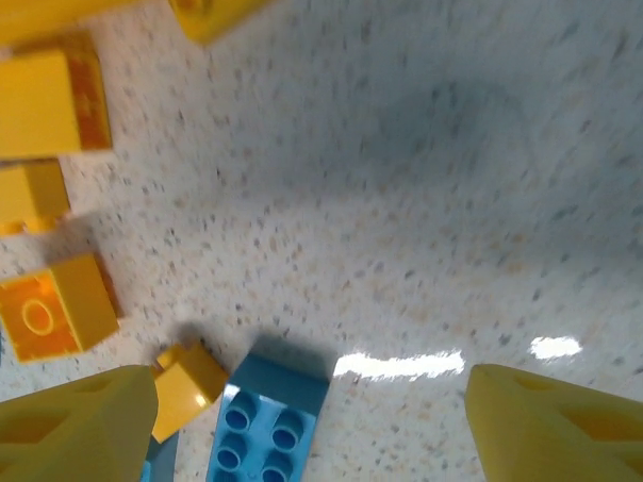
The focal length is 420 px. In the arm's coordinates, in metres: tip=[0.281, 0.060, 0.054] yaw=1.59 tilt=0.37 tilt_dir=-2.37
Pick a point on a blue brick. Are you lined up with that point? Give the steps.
Blue brick: pixel (273, 402)
Going straight down, the gripper lands at: (345, 309)
Offset right in the picture ≈ -0.020 m
Offset up in the picture ≈ -0.027 m
Picture right, in the arm's axes = (cos(yaw), sin(yaw)) = (cos(1.59), sin(1.59)) = (-0.019, 1.000)
Picture up, in the arm's axes = (-sin(yaw), cos(yaw)) = (-1.000, -0.019)
Move = offset right · picture right + offset up · picture up = -0.020 · (-0.019, 1.000) + (-0.027) · (-1.000, -0.019) = (0.027, -0.019) m
Goal = tip + move = (0.281, 0.060) + (0.027, -0.019) = (0.308, 0.041) m
Distance to move = √(0.027² + (-0.019)²) = 0.033 m
Lined up (within 0.02 m)? 0.033 ≥ 0.02, so no
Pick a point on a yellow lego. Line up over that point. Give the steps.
Yellow lego: pixel (54, 311)
Going straight down, the gripper lands at: (345, 309)
Offset right in the picture ≈ -0.098 m
Offset up in the picture ≈ -0.001 m
Picture right, in the arm's axes = (cos(yaw), sin(yaw)) = (cos(1.59), sin(1.59)) = (-0.019, 1.000)
Picture up, in the arm's axes = (-sin(yaw), cos(yaw)) = (-1.000, -0.019)
Move = offset right · picture right + offset up · picture up = -0.098 · (-0.019, 1.000) + (-0.001) · (-1.000, -0.019) = (0.003, -0.098) m
Goal = tip + move = (0.281, 0.060) + (0.003, -0.098) = (0.284, -0.038) m
Distance to move = √(0.003² + (-0.098)²) = 0.098 m
Lined up to begin with (within 0.02 m)? 0.098 ≥ 0.02, so no
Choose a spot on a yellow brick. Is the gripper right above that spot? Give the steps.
Yellow brick: pixel (15, 199)
Going straight down, the gripper lands at: (345, 309)
Offset right in the picture ≈ -0.113 m
Offset up in the picture ≈ 0.036 m
Picture right, in the arm's axes = (cos(yaw), sin(yaw)) = (cos(1.59), sin(1.59)) = (-0.019, 1.000)
Picture up, in the arm's axes = (-sin(yaw), cos(yaw)) = (-1.000, -0.019)
Move = offset right · picture right + offset up · picture up = -0.113 · (-0.019, 1.000) + 0.036 · (-1.000, -0.019) = (-0.034, -0.114) m
Goal = tip + move = (0.281, 0.060) + (-0.034, -0.114) = (0.247, -0.054) m
Distance to move = √((-0.034)² + (-0.114)²) = 0.119 m
Lined up (within 0.02 m)? 0.119 ≥ 0.02, so no
